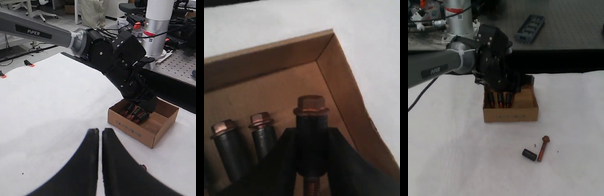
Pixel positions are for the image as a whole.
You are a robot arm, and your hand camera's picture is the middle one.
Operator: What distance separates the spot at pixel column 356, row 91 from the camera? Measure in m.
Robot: 0.154 m.
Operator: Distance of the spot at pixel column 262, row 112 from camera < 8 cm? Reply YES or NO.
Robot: NO.
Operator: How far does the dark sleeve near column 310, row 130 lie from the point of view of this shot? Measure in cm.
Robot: 10.5 cm.
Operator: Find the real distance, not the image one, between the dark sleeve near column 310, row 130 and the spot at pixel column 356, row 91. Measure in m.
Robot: 0.066 m.
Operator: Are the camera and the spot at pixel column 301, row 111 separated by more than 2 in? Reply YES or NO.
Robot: YES.
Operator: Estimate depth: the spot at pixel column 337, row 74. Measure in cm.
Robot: 17.1 cm.
